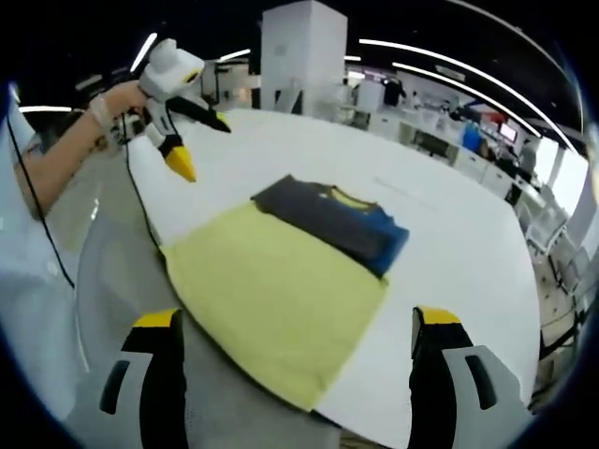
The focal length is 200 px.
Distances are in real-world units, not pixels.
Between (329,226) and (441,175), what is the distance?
701 millimetres

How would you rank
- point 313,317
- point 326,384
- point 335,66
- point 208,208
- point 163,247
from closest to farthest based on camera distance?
point 326,384
point 313,317
point 163,247
point 208,208
point 335,66

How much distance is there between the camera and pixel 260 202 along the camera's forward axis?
0.438 m

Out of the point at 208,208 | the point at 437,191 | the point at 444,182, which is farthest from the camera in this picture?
the point at 444,182

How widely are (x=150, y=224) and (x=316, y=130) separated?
0.928 metres

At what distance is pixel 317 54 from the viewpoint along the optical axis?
2.096 meters

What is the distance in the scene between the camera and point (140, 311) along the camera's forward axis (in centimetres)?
23.0

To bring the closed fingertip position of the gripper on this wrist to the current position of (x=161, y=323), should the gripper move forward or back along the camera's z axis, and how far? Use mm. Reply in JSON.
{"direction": "back", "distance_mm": 51}

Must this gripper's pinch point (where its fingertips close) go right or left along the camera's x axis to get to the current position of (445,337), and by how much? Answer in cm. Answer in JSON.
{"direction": "right", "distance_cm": 5.8}

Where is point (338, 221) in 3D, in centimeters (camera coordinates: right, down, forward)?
(8.9, -0.8, 41.6)

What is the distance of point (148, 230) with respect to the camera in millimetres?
370

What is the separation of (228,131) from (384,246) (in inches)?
14.33

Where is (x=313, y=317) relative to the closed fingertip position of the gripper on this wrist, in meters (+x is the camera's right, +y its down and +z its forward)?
(0.012, 0.075, 0.130)

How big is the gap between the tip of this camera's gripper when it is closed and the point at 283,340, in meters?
0.144

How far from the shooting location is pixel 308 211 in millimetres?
435

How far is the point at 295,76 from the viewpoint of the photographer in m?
2.336

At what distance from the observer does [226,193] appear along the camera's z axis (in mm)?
488

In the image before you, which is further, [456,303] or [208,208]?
[208,208]

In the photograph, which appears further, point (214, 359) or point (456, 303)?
point (456, 303)

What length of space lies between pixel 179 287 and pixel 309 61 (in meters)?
3.036

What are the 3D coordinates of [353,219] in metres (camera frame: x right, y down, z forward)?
(0.124, -0.012, 0.422)

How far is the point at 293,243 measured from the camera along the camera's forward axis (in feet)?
1.193

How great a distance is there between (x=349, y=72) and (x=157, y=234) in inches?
245.11

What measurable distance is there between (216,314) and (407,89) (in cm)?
720.0

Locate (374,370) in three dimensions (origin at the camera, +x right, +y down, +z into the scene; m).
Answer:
(0.103, 0.192, 0.194)

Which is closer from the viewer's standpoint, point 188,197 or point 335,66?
point 188,197

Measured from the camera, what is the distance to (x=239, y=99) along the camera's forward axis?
4.821m
